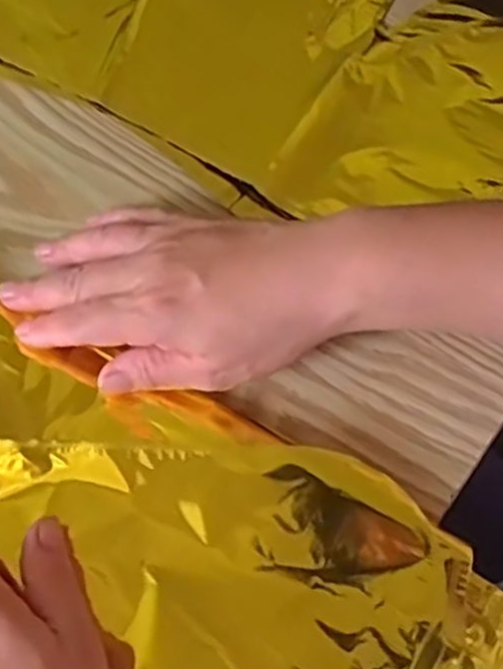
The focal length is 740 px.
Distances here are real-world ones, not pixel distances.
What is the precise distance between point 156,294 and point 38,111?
18.6 cm

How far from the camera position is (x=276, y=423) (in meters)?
0.34

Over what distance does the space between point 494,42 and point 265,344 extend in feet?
0.94

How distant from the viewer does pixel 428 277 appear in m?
0.30

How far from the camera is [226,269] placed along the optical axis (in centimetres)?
30.7

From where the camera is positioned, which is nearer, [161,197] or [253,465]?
[253,465]

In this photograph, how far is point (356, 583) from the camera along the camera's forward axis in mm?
306

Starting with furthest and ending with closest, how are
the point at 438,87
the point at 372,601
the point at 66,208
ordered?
the point at 438,87
the point at 66,208
the point at 372,601

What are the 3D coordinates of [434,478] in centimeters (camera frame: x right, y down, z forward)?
(8.3, 6.5, 33.5)

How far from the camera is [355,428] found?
0.35 metres

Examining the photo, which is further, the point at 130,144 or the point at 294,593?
the point at 130,144

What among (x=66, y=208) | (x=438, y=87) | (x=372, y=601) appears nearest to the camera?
(x=372, y=601)

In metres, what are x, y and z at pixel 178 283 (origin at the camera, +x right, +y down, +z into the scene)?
(-0.030, -0.021, 0.308)

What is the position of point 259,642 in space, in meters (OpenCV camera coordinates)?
(0.003, 0.123, 0.296)

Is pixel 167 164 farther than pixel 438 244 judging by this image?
Yes

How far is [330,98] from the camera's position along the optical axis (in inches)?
17.33

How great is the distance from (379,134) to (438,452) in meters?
0.19

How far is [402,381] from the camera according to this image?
358mm

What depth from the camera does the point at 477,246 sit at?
30.5cm

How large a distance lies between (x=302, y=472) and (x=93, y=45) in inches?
11.64

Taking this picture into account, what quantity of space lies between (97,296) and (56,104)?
0.530 ft

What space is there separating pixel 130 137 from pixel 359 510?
9.60 inches

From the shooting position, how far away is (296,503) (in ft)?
1.04
